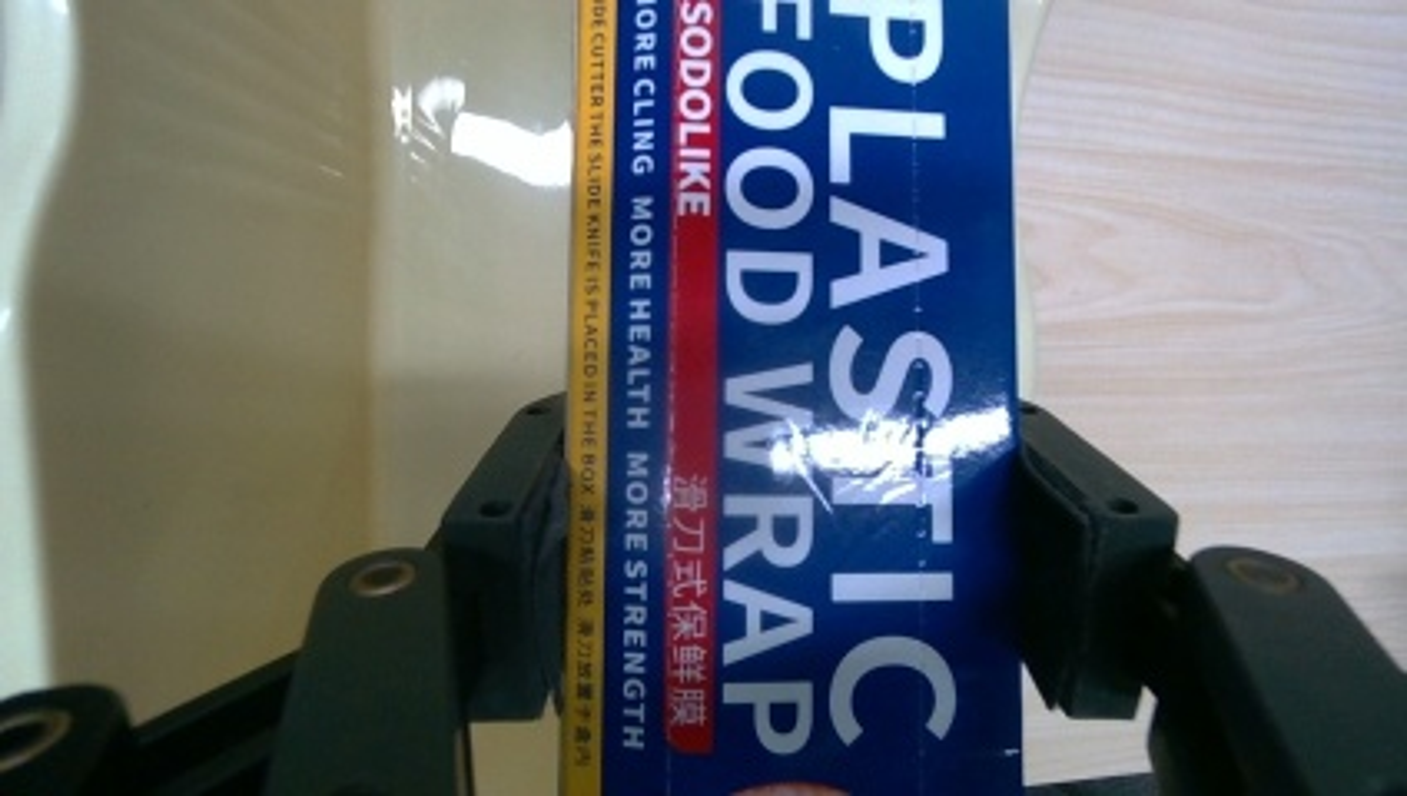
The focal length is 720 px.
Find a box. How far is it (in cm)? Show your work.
Pixel: (794, 664)
Edge pixels: (572, 397), (1013, 397)
Size in the image = 1013 - 572 = 441 px
Physical size: about 5.3 cm
Depth = focal length * physical size / size in the image = 720 * 5.3 / 441 = 8.7 cm
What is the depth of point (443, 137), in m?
0.244
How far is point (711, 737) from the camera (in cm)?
7.9
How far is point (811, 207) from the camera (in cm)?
8.5
